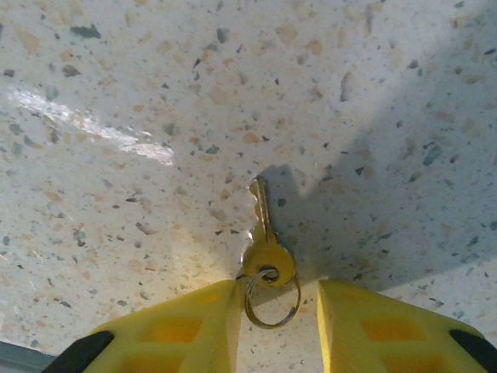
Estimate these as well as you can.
> Estimate the sideways and vertical offset of the key at pixel x=265, y=237 from the gripper's line of sight.
Left by 0.003 meters, up by 0.020 meters
